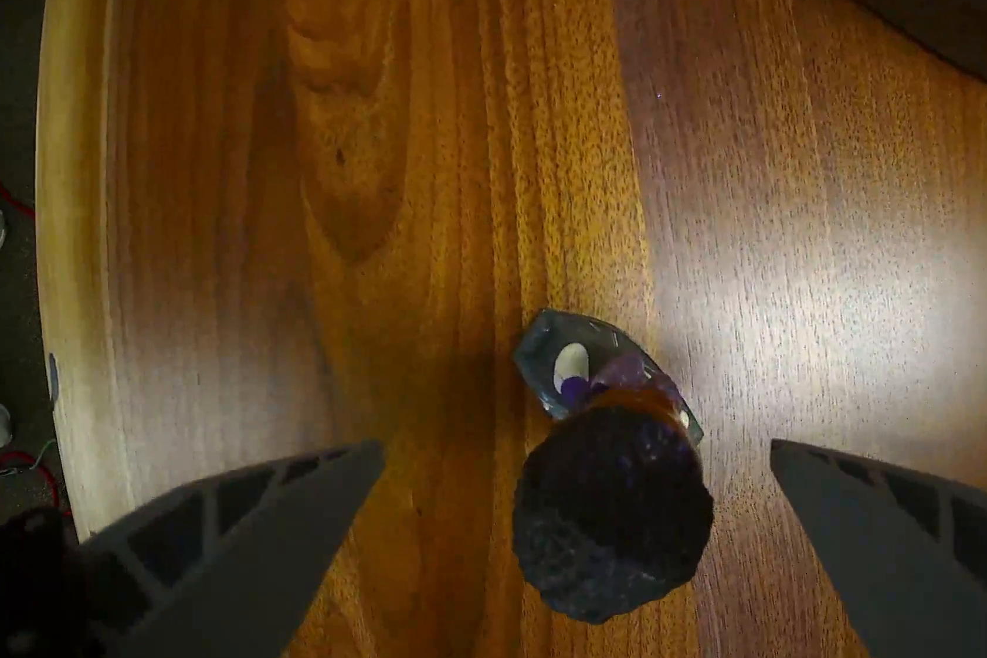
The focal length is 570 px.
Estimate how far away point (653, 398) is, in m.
0.119
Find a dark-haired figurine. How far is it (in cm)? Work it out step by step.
Position in the image: (610, 497)
Edge pixels: (524, 466), (701, 469)
Apparent span = √((701 − 524)² + (469 − 466)²) = 177 px
Real span ≈ 3.5 cm
Distance from the camera = focal length × real span ÷ apparent span = 570 × 3.5 ÷ 177 = 11.3 cm
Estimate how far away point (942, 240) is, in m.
0.201
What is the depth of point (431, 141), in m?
0.208
